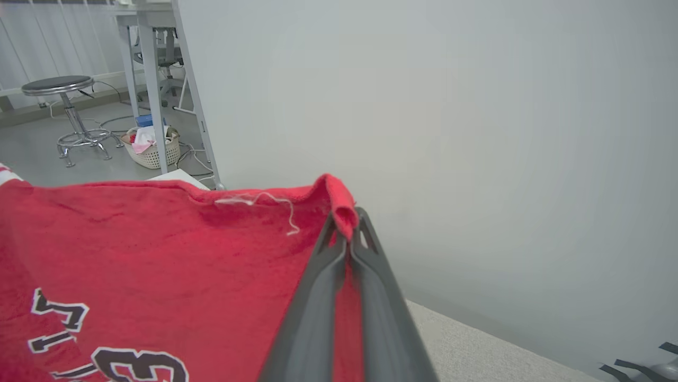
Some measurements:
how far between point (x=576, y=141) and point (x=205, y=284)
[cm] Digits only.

48.3

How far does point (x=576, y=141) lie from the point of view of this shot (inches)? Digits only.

14.0

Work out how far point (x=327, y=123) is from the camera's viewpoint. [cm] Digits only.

55.2

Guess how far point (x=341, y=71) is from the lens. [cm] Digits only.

48.5

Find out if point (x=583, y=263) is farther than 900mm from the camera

no

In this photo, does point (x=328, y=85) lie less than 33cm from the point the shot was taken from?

no

